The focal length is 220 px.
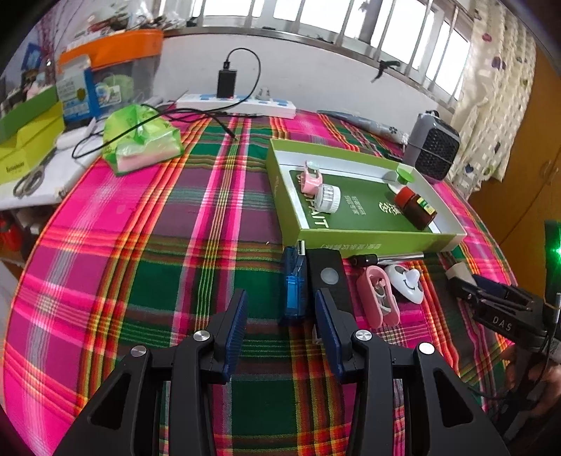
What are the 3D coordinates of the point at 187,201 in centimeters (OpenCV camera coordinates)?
(-8.7, -3.5, 18.9)

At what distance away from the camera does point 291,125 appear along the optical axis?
37.9 centimetres

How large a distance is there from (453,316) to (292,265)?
183 mm

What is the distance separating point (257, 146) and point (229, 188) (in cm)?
10.4

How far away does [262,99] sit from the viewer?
1.309ft

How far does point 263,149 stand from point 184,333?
24.8cm

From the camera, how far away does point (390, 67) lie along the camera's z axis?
0.486 metres

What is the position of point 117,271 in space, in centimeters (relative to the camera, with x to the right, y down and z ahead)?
(-12.3, 2.5, 12.9)

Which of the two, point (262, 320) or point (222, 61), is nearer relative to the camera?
point (262, 320)

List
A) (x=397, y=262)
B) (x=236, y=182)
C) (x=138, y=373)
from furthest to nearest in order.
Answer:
(x=236, y=182)
(x=397, y=262)
(x=138, y=373)

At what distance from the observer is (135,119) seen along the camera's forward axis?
0.212 m

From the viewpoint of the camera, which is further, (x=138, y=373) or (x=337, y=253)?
(x=337, y=253)

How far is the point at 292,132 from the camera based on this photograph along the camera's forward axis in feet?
1.113

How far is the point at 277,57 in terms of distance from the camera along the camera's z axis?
45.8cm

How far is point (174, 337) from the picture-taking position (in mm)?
112

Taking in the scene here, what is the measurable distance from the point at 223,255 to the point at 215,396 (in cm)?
10.0

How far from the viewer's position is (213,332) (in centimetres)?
8.2

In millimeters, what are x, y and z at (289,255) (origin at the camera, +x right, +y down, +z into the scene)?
(6, 11, 146)

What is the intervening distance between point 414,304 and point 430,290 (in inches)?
1.40

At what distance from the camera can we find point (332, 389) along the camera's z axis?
0.355 ft

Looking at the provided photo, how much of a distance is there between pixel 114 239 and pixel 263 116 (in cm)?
36.2

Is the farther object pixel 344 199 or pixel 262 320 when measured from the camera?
pixel 344 199

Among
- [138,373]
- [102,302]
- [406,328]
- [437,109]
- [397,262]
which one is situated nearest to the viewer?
[138,373]
